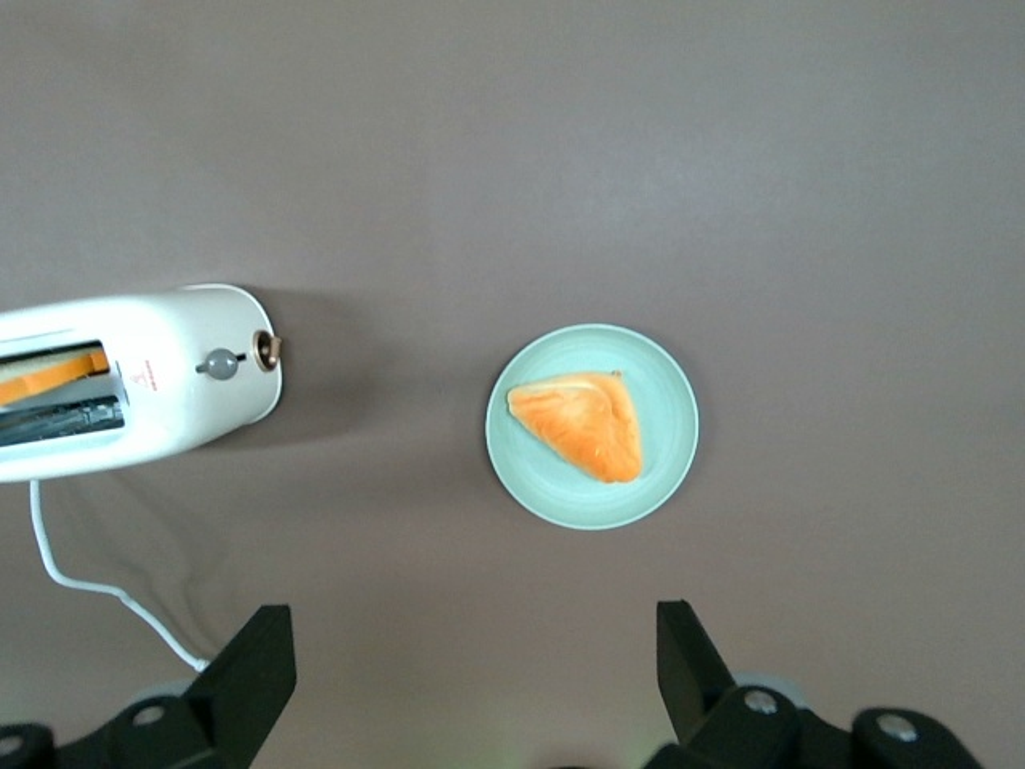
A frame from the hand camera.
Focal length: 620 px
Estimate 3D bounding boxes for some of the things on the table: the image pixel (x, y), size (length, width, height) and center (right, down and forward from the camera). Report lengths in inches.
- light green plate: [538, 479]; [7.8, 7.7, 0.7]; [3.0, 1.7, 23.4] in

